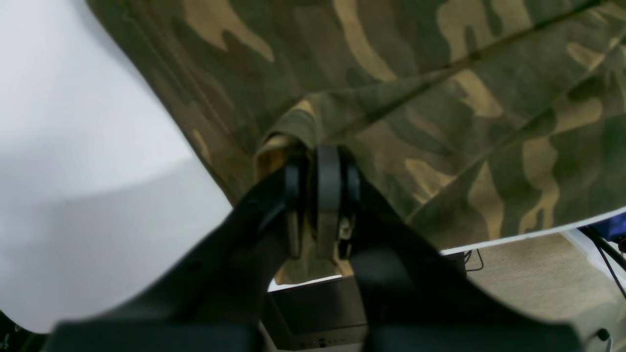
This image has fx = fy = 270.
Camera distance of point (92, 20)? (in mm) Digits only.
121

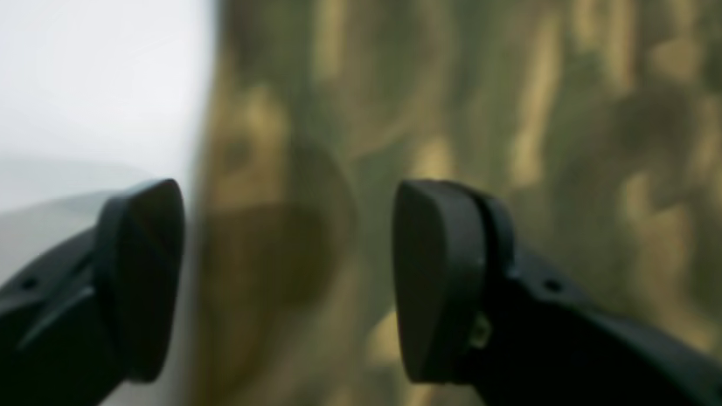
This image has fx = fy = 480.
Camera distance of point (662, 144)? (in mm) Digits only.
191

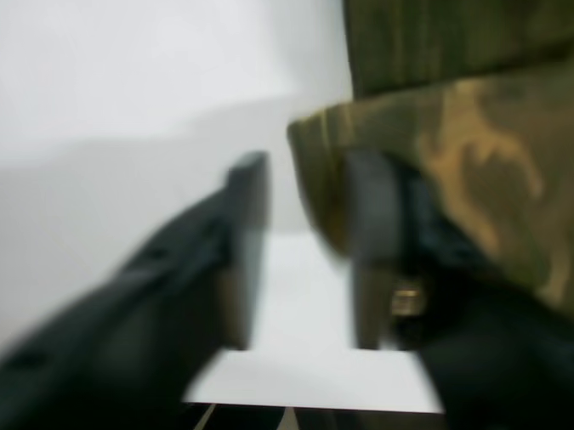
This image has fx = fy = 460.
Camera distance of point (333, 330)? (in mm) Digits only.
193

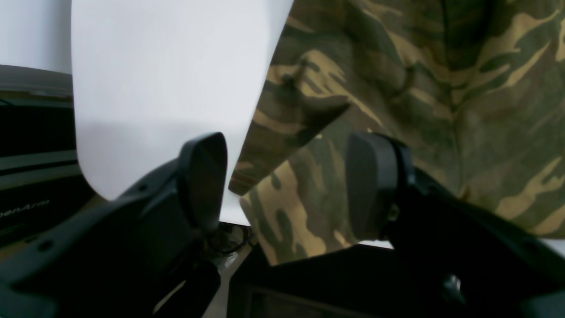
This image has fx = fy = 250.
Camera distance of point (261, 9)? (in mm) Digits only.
199

